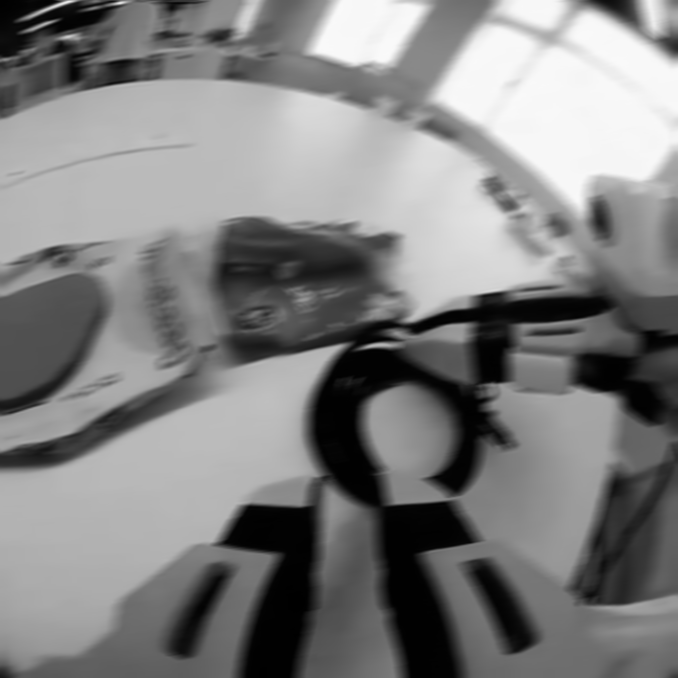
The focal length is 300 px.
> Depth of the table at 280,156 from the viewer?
30.3 cm
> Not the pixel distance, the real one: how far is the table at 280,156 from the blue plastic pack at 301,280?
23.2 cm
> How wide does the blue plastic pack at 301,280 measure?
7.3 cm
